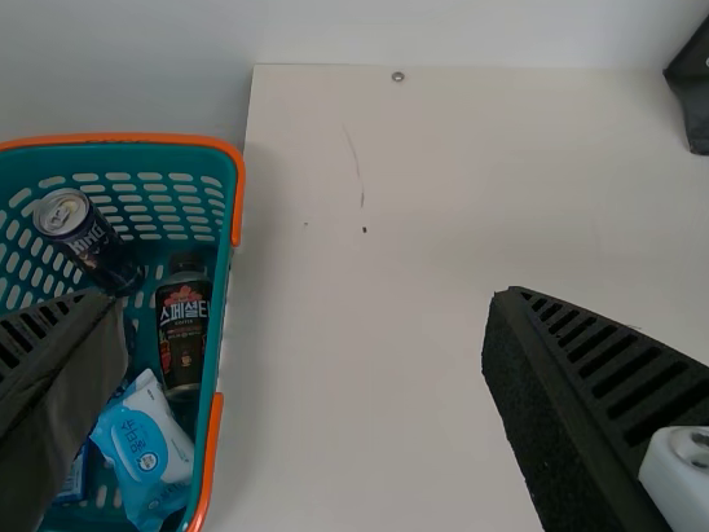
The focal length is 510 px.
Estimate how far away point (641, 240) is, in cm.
49.5
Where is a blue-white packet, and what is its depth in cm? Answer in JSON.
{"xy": [139, 436], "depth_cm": 48.9}
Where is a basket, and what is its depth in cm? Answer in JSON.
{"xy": [167, 188], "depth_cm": 54.4}
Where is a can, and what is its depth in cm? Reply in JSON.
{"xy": [67, 219], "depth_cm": 48.8}
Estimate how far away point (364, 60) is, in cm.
58.6
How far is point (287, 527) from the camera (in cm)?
38.3
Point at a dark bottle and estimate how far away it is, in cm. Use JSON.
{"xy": [185, 294], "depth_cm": 54.1}
